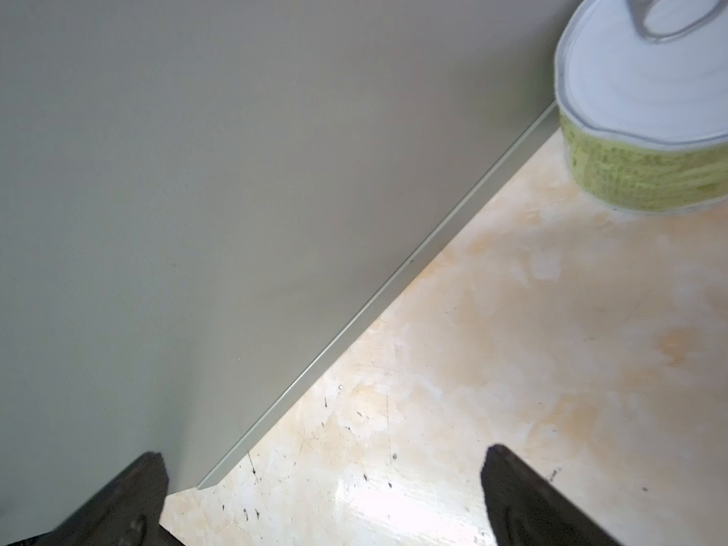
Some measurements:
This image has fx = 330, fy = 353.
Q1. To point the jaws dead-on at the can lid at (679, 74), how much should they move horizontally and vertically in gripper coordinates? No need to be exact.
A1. Move the gripper 0.12 m to the right and 0.09 m up.

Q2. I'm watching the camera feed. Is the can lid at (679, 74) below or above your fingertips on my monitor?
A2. The can lid at (679, 74) appears above the fingertips in the image.

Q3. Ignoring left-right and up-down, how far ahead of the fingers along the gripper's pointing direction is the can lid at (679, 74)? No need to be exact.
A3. Still 0.06 m.

